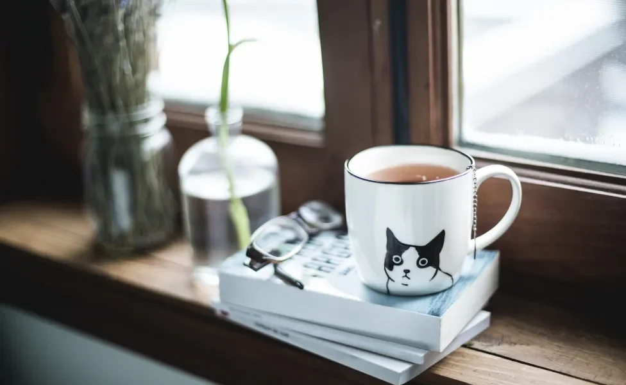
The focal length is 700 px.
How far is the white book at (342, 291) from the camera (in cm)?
64.0
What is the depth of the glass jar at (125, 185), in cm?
86.5
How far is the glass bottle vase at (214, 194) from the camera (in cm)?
81.2
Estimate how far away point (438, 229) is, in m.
0.60
